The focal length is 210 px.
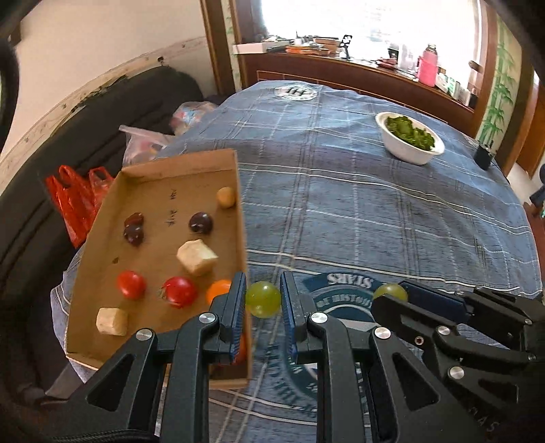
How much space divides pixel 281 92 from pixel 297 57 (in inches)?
16.67

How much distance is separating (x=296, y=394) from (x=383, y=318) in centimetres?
11.4

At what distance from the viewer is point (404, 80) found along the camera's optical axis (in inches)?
20.09

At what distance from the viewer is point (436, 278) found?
0.18 m

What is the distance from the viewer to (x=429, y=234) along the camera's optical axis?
8.73 inches

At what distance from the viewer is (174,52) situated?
962mm

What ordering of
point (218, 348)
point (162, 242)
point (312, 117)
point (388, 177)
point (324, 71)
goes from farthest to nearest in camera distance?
point (324, 71) > point (312, 117) > point (388, 177) > point (162, 242) > point (218, 348)

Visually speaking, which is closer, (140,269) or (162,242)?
(140,269)

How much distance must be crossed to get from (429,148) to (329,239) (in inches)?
10.86

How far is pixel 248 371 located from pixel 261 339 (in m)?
0.04

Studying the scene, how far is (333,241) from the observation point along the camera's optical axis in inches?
9.20

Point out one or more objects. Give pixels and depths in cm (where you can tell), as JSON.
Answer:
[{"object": "blue checked tablecloth", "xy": [374, 211], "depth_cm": 25.5}, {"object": "green grape", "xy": [263, 299], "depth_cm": 11.0}, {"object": "tan round fruit", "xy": [226, 197], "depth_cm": 26.2}, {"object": "black sofa", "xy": [41, 163]}, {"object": "wooden sideboard", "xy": [340, 71], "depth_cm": 64.9}, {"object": "cardboard tray", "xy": [109, 191], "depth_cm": 25.8}]

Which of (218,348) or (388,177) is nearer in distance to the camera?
(218,348)

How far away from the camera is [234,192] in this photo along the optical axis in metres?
0.27

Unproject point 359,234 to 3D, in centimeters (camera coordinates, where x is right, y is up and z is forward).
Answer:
(11.7, -1.3, 23.5)

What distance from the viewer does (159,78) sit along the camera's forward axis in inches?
33.35

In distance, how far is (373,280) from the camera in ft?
0.65

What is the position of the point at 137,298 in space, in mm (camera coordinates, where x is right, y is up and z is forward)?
(-132, -79, 184)
